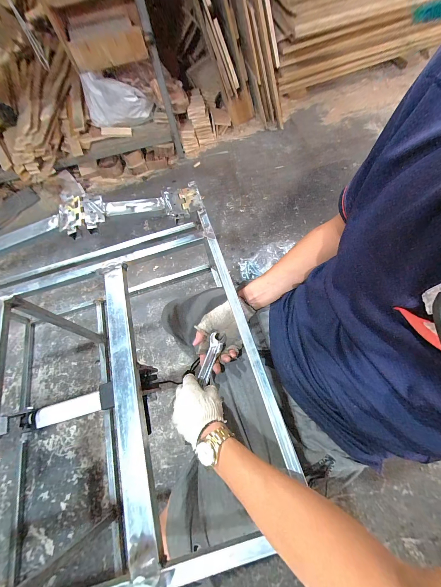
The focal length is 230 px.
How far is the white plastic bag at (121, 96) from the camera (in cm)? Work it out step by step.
Edge pixels: (86, 104), (153, 104)
Physical size: about 30.7 cm
Size in the image = 153 - 86 = 67 px
Distance from the camera = focal length * physical size / size in the image = 230 * 30.7 / 67 = 105.4 cm
